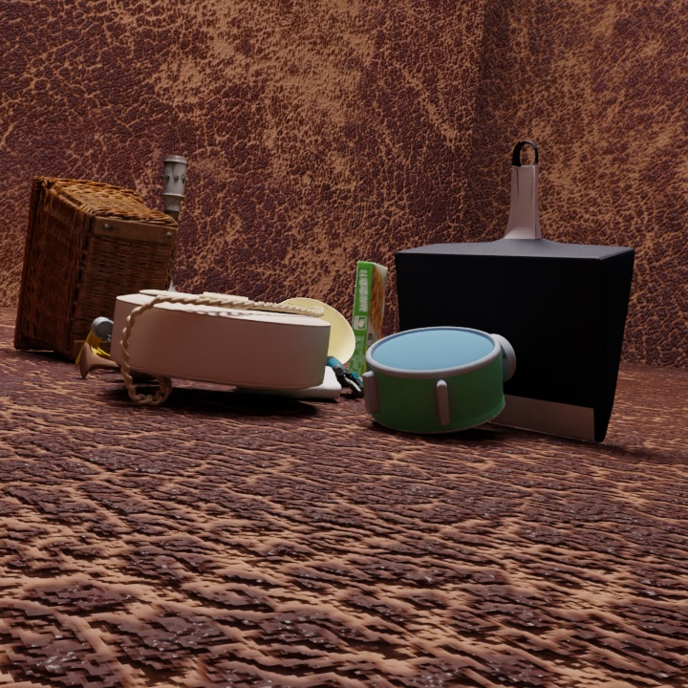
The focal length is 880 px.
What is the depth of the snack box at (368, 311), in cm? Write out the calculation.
Opposite edges: (371, 262), (361, 375)
Physical span ≈ 16.2 cm
Span in the image = √((371 − 361)² + (375 − 262)²) = 113 px
Distance from the camera = focal length × physical span / span in the image = 880 × 16.2 / 113 = 126.2 cm
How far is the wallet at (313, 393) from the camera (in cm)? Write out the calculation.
Opposite edges: (235, 387), (341, 392)
Physical span ≈ 11.7 cm
Span in the image = √((341 − 235)² + (392 − 387)²) = 106 px
Distance from the camera = focal length × physical span / span in the image = 880 × 11.7 / 106 = 97.1 cm
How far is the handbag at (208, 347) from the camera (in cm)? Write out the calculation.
Opposite edges: (112, 347), (327, 347)
Physical span ≈ 21.3 cm
Span in the image = 327 − 112 = 215 px
Distance from the camera = focal length × physical span / span in the image = 880 × 21.3 / 215 = 87.2 cm
